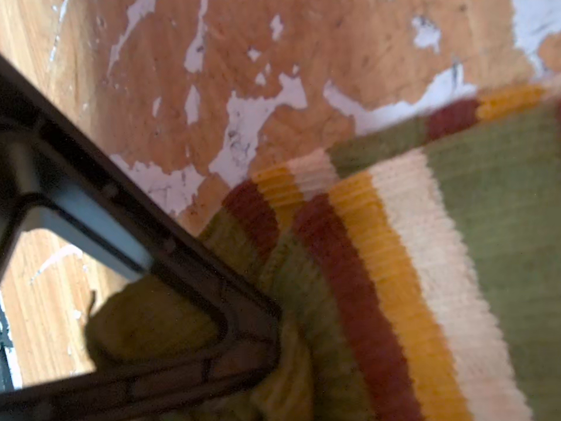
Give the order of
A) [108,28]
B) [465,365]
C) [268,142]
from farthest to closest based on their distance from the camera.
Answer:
1. [108,28]
2. [268,142]
3. [465,365]

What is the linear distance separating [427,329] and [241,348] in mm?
35

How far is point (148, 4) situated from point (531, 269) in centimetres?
10.9

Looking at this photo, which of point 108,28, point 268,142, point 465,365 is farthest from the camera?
point 108,28

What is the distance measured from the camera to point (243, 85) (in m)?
0.097

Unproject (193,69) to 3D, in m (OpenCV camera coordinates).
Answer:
(-0.023, -0.034, 0.105)

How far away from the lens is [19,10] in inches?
5.65

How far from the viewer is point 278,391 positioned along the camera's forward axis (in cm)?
7.7

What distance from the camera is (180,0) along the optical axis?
10.5 centimetres

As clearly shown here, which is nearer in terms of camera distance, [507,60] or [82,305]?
[507,60]

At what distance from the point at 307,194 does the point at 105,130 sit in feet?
0.252

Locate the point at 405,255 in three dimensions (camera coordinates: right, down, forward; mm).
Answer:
(22, 8, 71)

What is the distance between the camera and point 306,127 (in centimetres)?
9.0

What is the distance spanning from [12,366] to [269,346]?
0.168 meters

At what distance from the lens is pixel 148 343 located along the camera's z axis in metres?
0.073

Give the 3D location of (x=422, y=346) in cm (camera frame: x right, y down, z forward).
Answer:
(2.5, 2.3, 7.0)

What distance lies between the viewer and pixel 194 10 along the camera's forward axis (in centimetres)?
10.3

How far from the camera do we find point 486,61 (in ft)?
0.232

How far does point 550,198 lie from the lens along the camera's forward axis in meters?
0.059

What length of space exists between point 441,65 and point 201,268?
59mm

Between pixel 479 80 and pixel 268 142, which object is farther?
pixel 268 142

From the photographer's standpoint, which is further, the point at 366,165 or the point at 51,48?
the point at 51,48

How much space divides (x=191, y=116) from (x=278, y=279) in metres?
0.049
